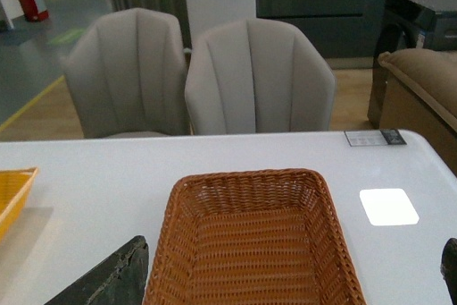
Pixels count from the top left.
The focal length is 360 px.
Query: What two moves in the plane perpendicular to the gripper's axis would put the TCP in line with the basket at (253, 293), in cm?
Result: 2.6 cm left, 30.4 cm down
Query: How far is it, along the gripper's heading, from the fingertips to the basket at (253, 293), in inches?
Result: 9.6 in
